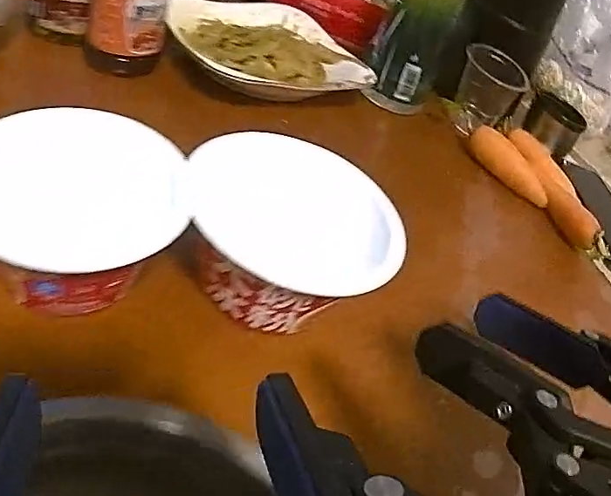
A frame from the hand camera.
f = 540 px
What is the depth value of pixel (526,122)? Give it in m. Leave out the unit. 0.549
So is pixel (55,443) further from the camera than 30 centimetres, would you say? no
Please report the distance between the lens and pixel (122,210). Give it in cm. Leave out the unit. 22.3
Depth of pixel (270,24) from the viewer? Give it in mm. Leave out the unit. 488
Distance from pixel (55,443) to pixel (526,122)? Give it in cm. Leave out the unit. 55.4
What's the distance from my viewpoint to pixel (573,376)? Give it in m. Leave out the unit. 0.181
